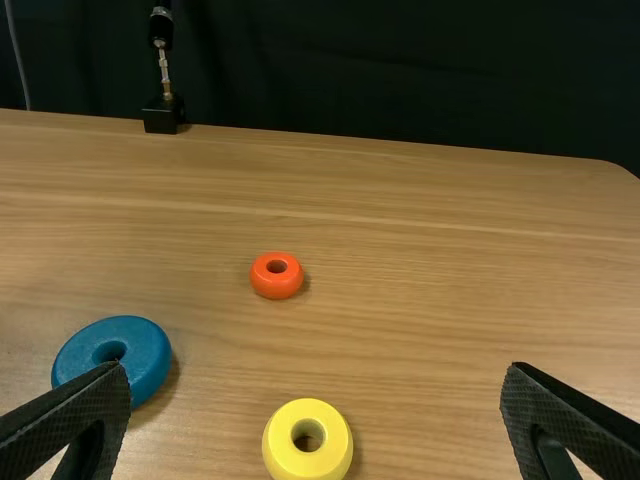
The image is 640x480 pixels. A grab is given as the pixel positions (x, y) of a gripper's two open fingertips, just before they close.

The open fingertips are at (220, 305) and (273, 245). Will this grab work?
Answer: No

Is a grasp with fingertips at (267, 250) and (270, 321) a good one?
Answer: Yes

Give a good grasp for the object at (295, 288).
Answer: [[237, 281], [314, 282]]

